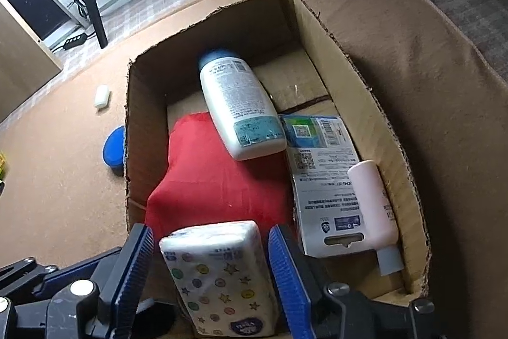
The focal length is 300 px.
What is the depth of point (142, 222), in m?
0.21
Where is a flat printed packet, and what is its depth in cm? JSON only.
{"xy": [324, 177], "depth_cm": 18.6}
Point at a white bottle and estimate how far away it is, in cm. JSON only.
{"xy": [240, 104], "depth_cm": 21.0}
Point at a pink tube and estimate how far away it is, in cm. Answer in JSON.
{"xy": [375, 201], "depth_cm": 16.0}
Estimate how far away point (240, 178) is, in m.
0.19
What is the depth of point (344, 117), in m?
0.22
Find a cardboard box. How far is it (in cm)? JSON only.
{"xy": [358, 89], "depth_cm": 17.3}
